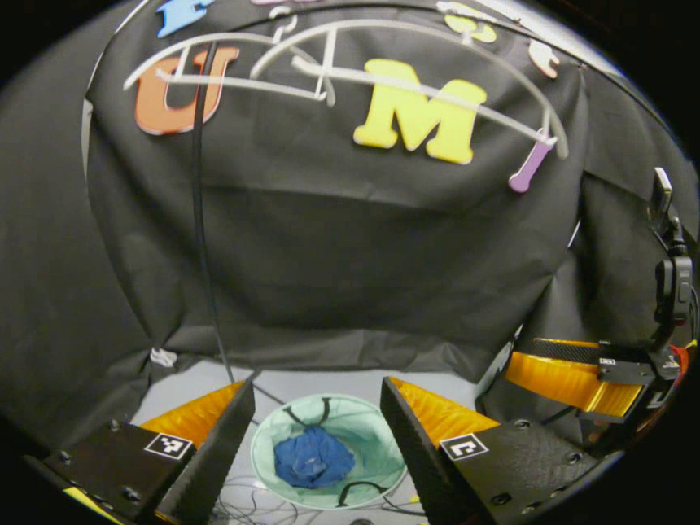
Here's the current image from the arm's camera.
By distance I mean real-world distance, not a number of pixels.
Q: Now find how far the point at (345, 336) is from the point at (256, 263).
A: 18.6 in
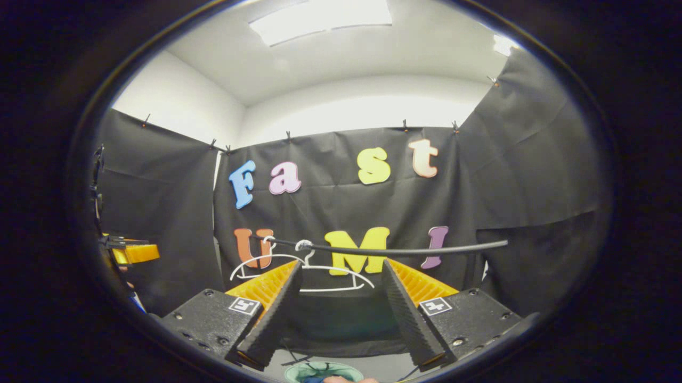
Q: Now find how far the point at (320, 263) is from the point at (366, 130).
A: 39.0 in
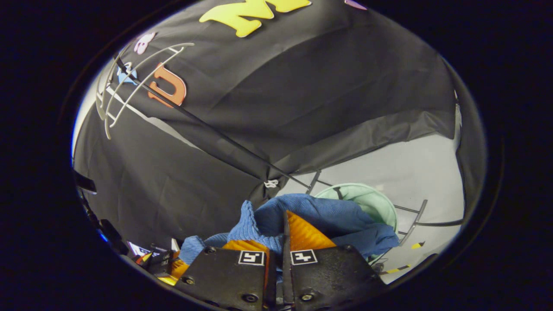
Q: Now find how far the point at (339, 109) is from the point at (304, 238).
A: 28.7 in
